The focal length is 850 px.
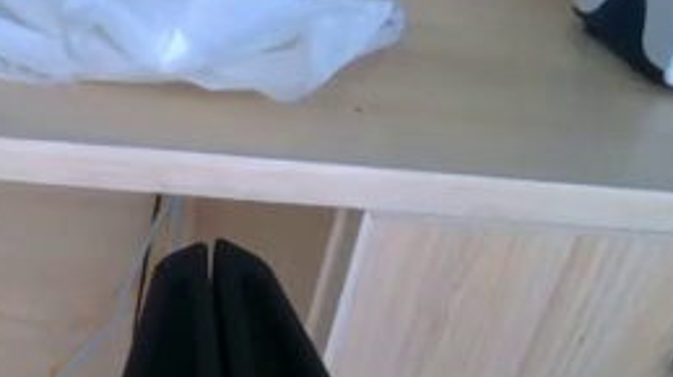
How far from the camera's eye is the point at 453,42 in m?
0.489

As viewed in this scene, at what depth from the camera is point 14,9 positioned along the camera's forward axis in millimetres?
336

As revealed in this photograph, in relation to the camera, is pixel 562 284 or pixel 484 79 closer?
pixel 562 284

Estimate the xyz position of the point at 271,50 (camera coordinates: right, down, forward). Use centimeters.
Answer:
(-2.4, -4.7, 30.5)

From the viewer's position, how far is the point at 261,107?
36.8 cm

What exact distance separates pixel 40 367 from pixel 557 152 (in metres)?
0.742

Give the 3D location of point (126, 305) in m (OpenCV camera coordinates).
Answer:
(-0.236, 0.130, 0.923)

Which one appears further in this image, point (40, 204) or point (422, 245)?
point (40, 204)

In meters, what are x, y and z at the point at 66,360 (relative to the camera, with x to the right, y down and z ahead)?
(-0.316, 0.200, 0.946)

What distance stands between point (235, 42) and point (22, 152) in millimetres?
88

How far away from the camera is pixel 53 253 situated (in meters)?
0.863

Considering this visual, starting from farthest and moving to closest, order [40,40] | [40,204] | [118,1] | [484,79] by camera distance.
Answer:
[40,204], [484,79], [40,40], [118,1]

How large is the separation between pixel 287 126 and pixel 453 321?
0.115m

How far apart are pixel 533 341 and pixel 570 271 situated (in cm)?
4.0

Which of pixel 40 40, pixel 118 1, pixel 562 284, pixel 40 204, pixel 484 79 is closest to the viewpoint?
pixel 118 1

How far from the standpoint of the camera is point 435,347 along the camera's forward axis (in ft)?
1.299

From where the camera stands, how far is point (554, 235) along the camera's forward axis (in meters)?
0.374

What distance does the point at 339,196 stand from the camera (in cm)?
34.2

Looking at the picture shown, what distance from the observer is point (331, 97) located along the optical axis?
0.395 metres

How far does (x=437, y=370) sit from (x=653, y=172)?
12.1 centimetres

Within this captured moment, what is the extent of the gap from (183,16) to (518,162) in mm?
153

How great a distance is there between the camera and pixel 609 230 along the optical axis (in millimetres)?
378

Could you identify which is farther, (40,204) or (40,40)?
(40,204)
